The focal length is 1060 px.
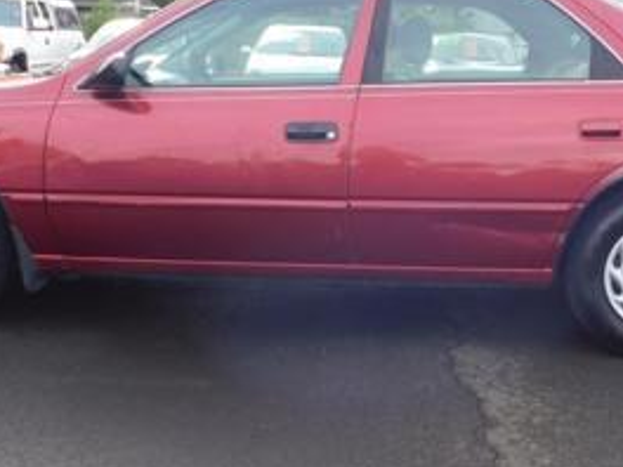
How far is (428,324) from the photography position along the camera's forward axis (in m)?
4.79

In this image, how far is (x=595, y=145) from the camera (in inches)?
160

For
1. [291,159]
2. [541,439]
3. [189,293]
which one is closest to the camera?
[541,439]

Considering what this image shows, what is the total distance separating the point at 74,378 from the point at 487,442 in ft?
5.10

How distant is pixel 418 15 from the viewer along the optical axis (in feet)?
13.9

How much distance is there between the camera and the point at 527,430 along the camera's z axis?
3.55m

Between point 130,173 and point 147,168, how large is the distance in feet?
0.24

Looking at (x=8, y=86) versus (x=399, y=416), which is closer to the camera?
(x=399, y=416)

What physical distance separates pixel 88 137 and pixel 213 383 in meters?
1.13

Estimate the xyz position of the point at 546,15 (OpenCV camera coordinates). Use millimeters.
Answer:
(962, -894, 4253)

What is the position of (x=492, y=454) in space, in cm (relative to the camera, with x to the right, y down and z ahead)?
(56, 68, 335)

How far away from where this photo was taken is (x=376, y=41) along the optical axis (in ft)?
13.9

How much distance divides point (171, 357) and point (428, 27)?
1.68 meters

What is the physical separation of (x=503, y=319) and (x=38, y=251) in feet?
6.87

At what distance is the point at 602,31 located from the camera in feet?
13.7

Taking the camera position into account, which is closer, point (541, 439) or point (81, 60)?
point (541, 439)

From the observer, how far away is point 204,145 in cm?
418

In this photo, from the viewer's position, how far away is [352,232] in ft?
13.7

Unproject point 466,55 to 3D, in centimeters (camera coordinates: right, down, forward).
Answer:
(63, -72, 423)

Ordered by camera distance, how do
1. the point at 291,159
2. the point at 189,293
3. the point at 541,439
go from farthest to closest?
the point at 189,293
the point at 291,159
the point at 541,439

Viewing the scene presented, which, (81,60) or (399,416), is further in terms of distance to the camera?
(81,60)

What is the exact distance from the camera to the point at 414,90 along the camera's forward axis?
13.6 ft

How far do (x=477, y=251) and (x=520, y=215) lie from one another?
218 mm
